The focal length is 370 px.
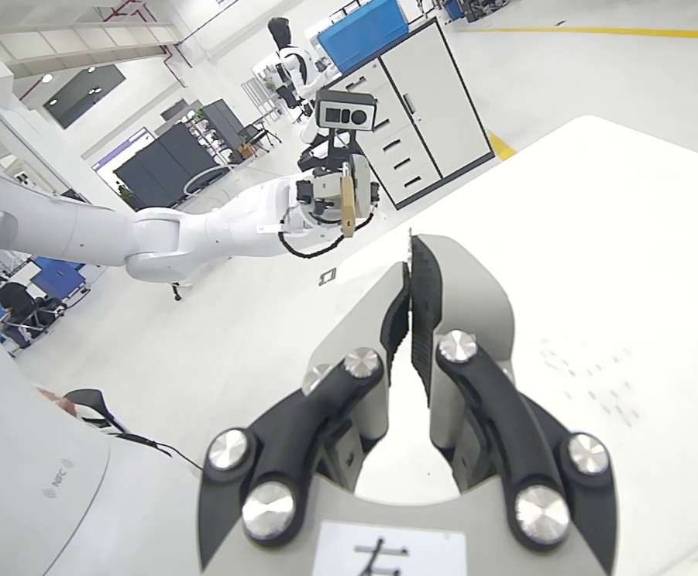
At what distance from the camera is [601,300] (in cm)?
36.9

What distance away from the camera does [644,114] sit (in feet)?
5.717

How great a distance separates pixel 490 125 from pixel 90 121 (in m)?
6.353

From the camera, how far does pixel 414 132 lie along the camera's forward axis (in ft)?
7.343

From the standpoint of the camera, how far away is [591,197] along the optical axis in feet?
1.581

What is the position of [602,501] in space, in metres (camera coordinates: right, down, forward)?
(0.044, 0.037, 0.060)

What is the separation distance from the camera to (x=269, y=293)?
2.973m

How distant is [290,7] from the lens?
5.779 meters

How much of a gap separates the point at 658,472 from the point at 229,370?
2498 mm

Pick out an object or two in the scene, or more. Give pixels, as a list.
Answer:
- key [410,239]
- lock [345,203]

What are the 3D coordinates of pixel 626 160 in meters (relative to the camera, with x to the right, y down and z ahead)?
(0.412, -0.188, 0.485)

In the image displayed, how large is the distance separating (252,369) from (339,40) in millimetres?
2075

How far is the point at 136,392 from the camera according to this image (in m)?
3.135

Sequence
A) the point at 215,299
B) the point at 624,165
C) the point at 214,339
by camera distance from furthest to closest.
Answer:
the point at 215,299 → the point at 214,339 → the point at 624,165

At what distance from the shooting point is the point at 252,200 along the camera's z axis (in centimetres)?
55.7

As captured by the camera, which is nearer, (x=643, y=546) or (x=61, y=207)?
(x=643, y=546)

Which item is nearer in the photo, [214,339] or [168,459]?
[168,459]

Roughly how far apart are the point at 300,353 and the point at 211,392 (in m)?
0.709
